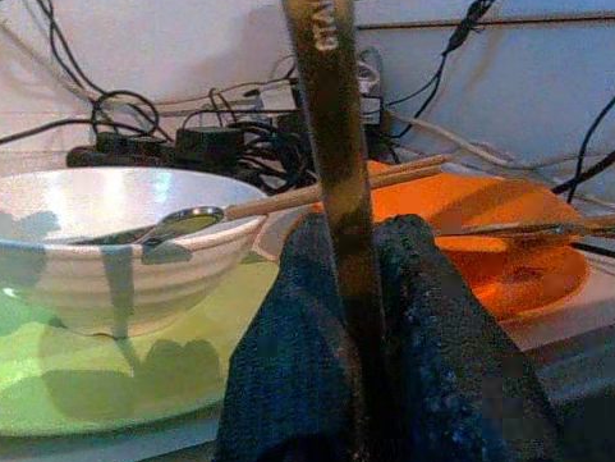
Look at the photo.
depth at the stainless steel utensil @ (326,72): 59mm
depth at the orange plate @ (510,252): 286mm
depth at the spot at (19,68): 635mm
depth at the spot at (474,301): 71mm
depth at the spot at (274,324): 69mm
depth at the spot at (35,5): 623mm
